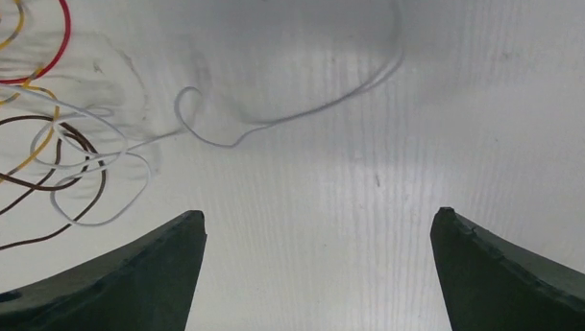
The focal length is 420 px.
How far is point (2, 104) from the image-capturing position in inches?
8.24

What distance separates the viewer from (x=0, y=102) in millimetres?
209

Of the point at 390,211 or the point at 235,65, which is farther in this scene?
the point at 390,211

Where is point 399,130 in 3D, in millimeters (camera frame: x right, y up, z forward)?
(49, 17, 188)

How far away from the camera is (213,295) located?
28.8cm

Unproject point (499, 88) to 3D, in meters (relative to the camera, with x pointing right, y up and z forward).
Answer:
(0.088, 0.033, 0.168)

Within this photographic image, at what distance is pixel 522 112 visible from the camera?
0.173 meters

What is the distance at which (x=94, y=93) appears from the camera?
0.199m

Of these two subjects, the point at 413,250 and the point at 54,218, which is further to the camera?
the point at 54,218

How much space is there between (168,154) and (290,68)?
82 mm

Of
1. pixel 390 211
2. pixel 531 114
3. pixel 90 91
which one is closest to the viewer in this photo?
pixel 531 114

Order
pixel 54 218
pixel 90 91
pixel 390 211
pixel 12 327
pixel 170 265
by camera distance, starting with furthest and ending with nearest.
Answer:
pixel 54 218, pixel 390 211, pixel 90 91, pixel 170 265, pixel 12 327

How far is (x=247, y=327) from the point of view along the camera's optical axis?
30.8 cm

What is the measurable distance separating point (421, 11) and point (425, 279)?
164 mm

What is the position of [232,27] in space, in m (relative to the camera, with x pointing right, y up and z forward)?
(-0.024, 0.056, 0.169)

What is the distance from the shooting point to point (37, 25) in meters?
0.181

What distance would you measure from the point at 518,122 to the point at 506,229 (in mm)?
69

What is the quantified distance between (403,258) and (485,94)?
0.111 m

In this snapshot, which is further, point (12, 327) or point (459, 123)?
point (459, 123)

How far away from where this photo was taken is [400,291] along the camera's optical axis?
259mm

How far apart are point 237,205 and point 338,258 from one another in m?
0.069

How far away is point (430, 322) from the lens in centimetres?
27.6

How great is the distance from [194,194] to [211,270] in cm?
6.5
